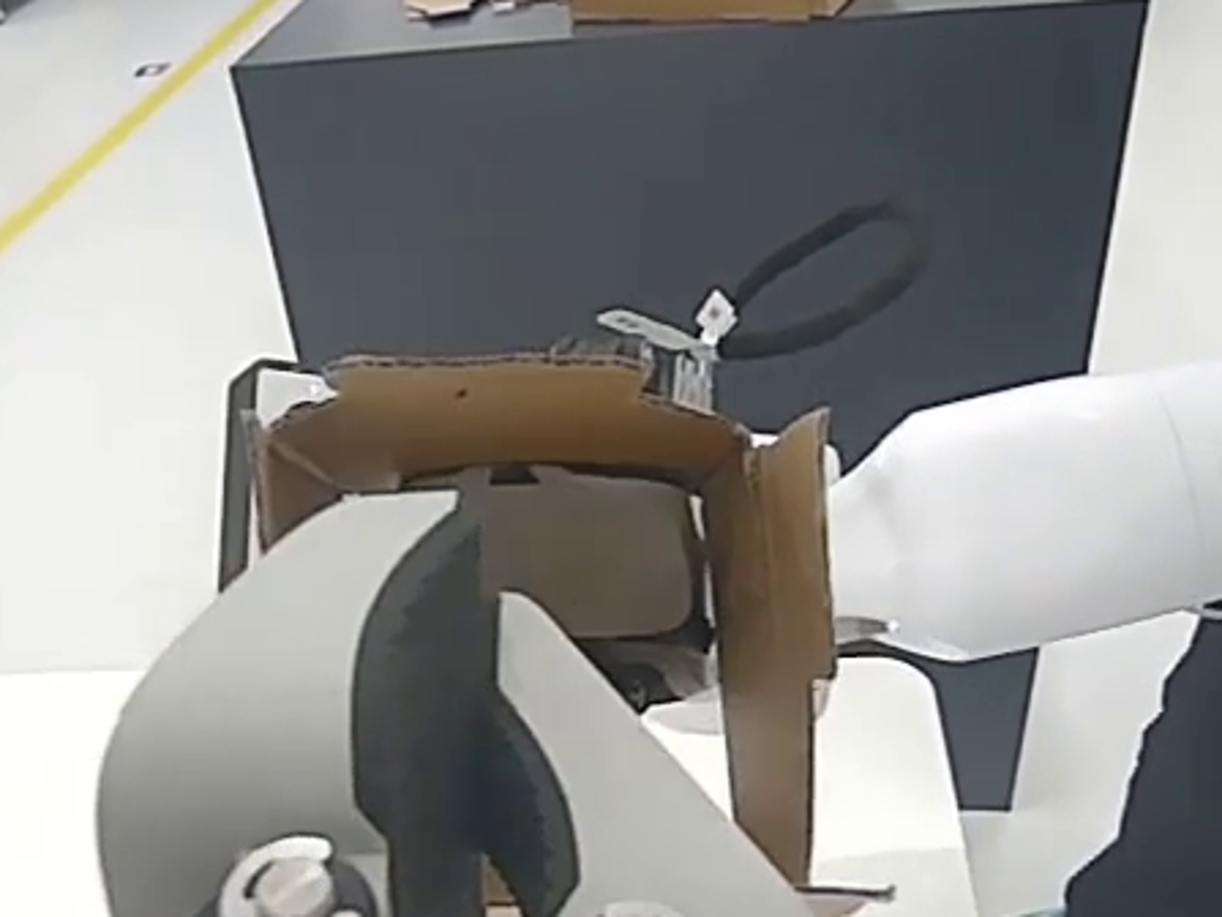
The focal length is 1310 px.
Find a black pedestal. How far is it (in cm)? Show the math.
Pixel: (462, 186)
Endpoints: (271, 240), (1119, 164)
Size in the image = √((1119 − 271)² + (240 − 164)²) = 851 px
True size ≈ 70.8 cm
Distance = focal length × true size / size in the image = 1310 × 70.8 / 851 = 109.0 cm
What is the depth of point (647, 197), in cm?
109.1
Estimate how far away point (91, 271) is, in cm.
305.7
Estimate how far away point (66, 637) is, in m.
1.97
